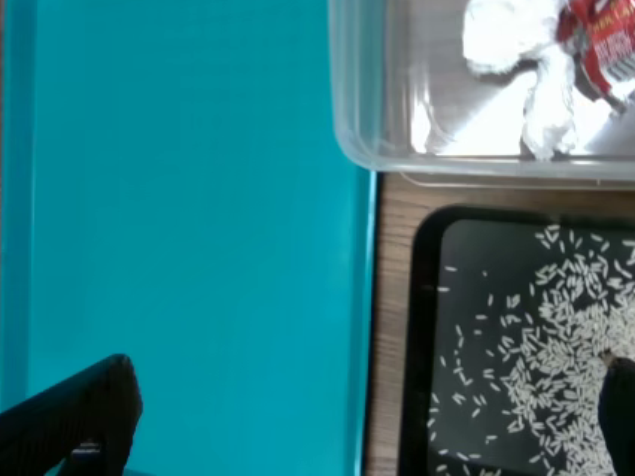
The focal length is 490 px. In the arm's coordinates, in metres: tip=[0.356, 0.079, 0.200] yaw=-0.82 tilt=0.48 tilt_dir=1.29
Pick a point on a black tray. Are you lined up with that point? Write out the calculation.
Black tray: at (479, 239)
Going straight down, the gripper lands at: (456, 256)
Error right in the image ≈ 0.013 m
Error up in the image ≈ 0.011 m
Image right, in the arm's axes = (cos(yaw), sin(yaw)) = (cos(-0.82), sin(-0.82)) = (0.682, -0.731)
Image up, in the arm's axes = (-sin(yaw), cos(yaw)) = (0.731, 0.682)
Move = error right * image right + error up * image up = 0.013 * (0.682, -0.731) + 0.011 * (0.731, 0.682) = (0.017, -0.002) m
Goal = tip + move = (0.356, 0.079) + (0.017, -0.002) = (0.373, 0.077) m
Length of the move = sqrt(0.017^2 + (-0.002)^2) = 0.017 m
Lined up (within 0.02 m)? 0.017 < 0.02, so yes
